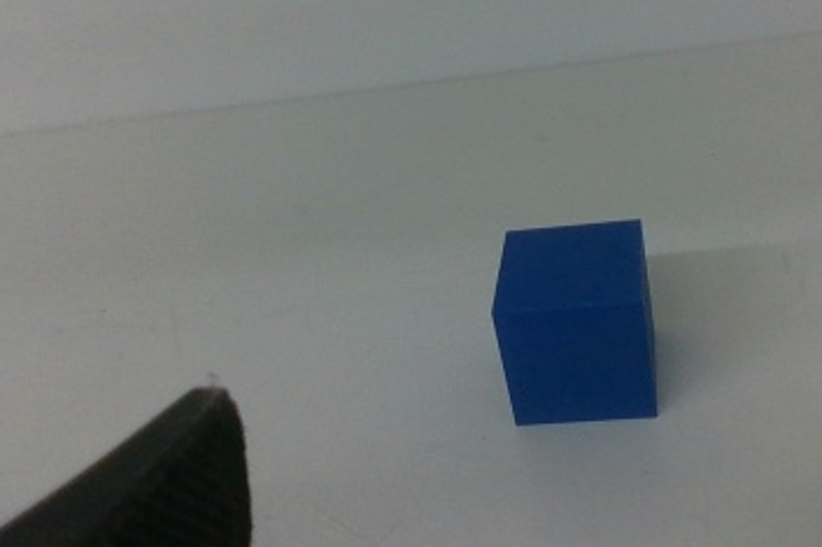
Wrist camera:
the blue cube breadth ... 50 mm
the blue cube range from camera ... 335 mm
